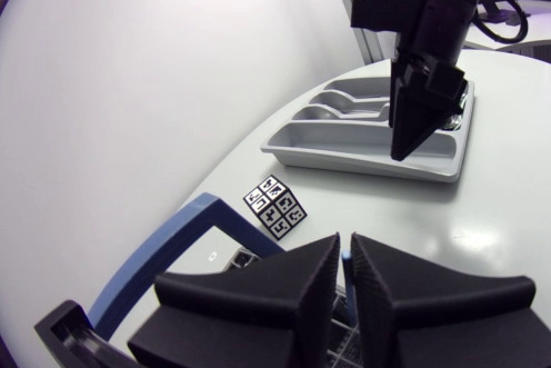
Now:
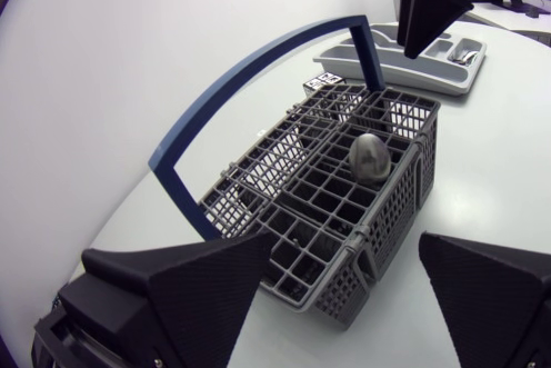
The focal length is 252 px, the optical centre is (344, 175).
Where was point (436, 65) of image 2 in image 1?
hidden
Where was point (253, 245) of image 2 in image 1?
on the gripper
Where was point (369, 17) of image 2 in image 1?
[335, 63]
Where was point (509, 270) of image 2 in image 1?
on the gripper
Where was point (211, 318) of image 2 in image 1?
on the gripper
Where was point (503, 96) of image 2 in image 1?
[507, 163]
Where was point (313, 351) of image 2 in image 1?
out of view
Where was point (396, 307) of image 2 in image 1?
out of view
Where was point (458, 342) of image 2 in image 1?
on the gripper
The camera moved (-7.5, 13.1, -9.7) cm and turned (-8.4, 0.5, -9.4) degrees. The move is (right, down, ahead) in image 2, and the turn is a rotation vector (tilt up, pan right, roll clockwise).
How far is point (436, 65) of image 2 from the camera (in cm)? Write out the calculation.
In image 1: hidden, so can't triangulate
Depth ≈ 46.4 cm
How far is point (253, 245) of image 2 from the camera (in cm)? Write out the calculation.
In image 1: it moves with the camera, so can't triangulate
Depth ≈ 8.9 cm
